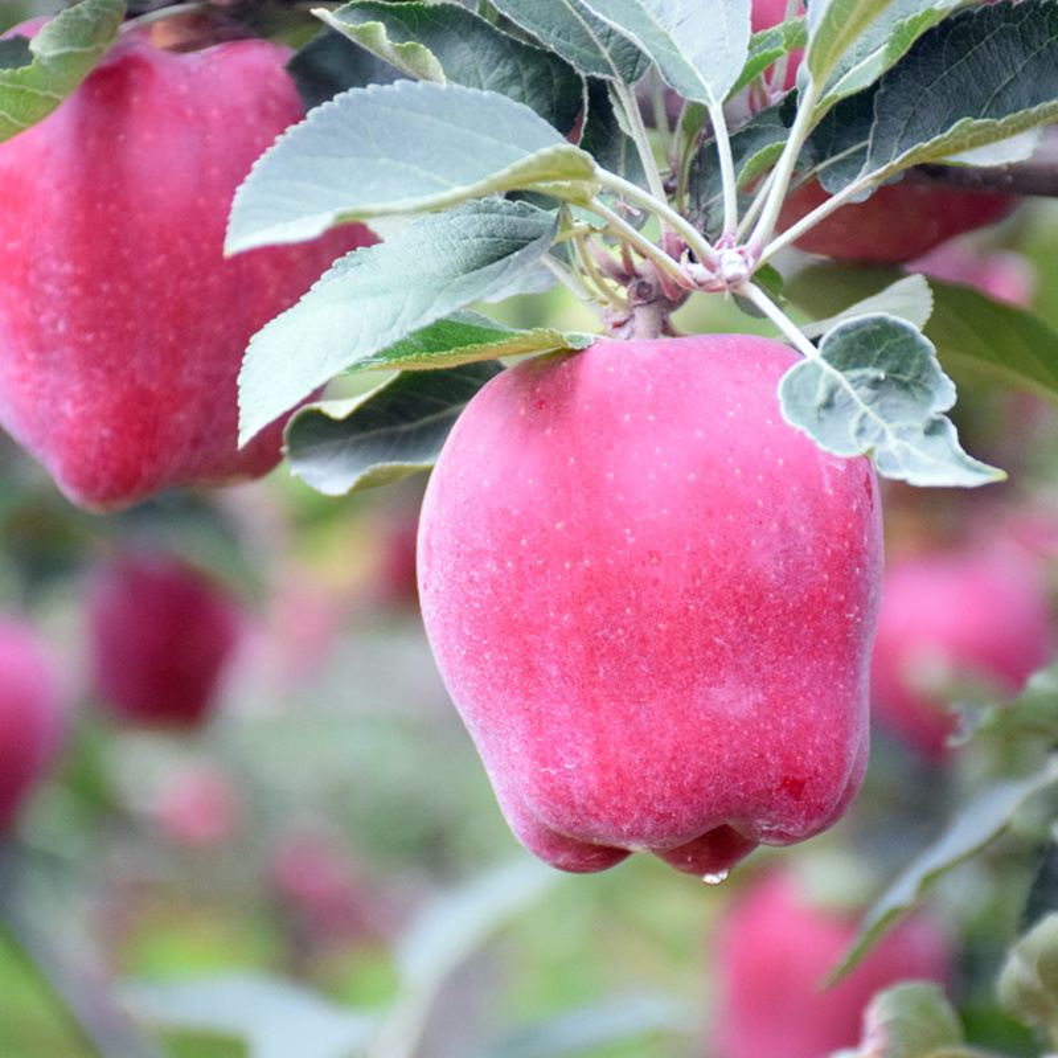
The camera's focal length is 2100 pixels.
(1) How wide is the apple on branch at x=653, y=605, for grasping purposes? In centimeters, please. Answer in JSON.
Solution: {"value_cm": 7.4}
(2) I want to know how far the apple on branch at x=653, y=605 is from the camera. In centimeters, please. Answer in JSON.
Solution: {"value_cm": 33.5}
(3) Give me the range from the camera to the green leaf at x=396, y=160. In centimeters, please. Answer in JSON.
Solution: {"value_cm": 30.7}
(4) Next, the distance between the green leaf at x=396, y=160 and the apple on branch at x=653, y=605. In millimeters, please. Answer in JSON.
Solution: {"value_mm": 82}
